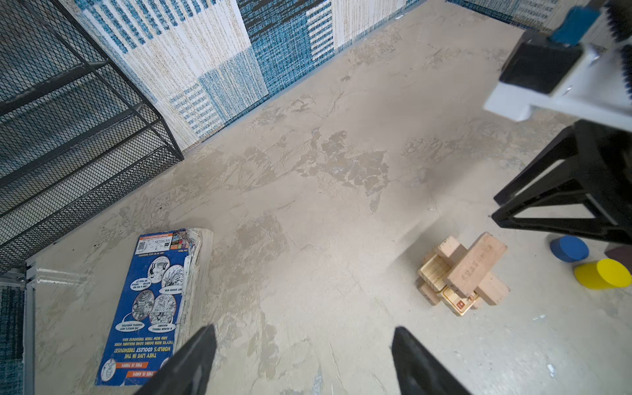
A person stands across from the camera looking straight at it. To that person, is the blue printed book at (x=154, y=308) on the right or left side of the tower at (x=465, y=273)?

right

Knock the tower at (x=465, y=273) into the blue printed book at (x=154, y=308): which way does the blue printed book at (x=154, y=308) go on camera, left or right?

left

